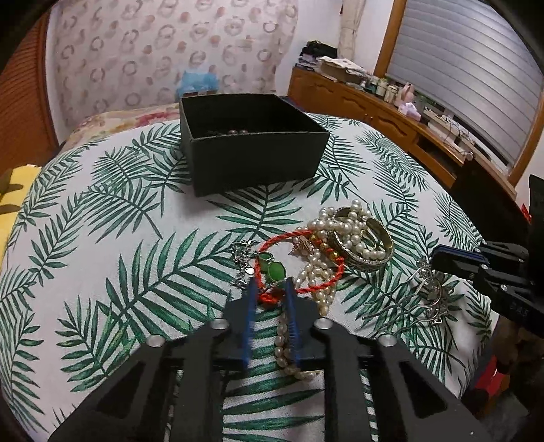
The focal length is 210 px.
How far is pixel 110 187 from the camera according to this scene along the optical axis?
0.17m

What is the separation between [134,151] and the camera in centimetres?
21.4

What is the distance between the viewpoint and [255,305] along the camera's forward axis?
0.309 ft

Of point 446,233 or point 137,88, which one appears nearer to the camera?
point 446,233

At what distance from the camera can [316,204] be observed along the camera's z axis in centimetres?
19.6

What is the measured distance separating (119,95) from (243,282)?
2126 mm

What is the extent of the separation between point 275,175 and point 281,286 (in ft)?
0.36

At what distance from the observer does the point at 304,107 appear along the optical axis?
1.87 meters

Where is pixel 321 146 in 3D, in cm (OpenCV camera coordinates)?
(4.8, -7.2, 19.0)

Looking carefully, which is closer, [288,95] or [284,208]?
[284,208]

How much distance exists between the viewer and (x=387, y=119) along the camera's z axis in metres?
1.15

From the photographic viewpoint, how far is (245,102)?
0.789ft

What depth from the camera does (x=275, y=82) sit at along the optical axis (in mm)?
1906

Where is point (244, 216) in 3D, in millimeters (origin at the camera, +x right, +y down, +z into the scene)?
(-23, -4, 170)

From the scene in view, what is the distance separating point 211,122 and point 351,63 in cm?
191.9

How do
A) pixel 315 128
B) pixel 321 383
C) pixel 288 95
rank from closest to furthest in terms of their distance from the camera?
pixel 321 383, pixel 315 128, pixel 288 95

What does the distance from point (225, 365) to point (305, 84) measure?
7.348ft

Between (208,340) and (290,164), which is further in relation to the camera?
(290,164)

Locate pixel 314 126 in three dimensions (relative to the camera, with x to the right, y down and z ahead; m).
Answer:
(0.044, -0.098, 0.199)

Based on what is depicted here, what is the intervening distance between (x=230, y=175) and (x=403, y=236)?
0.605ft

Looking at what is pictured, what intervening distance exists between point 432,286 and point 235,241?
0.19 metres

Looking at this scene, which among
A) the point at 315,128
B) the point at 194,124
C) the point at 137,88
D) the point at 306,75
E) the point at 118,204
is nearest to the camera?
the point at 118,204

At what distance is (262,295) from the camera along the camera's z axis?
123 mm
